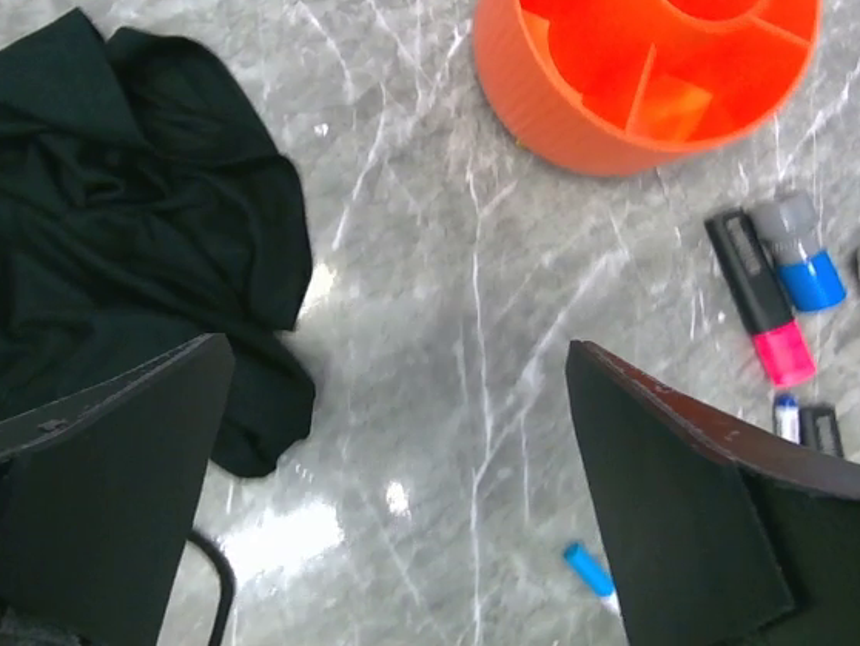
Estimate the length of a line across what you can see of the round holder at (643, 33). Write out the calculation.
Physical size ≈ 15.6 cm
Opposite edges: (473, 40), (816, 40)
Size in pixels = 816 - 473 = 343 px
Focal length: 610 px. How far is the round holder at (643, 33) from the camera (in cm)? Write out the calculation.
Distance from the camera = focal length · physical size / size in pixels = 610 · 15.6 / 343 = 27.7 cm
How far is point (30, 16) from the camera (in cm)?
31.9
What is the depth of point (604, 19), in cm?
26.7
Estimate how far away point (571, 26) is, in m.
0.294
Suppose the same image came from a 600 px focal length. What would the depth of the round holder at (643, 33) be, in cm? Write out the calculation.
Distance from the camera = focal length · physical size / size in pixels = 600 · 15.6 / 343 = 27.3 cm
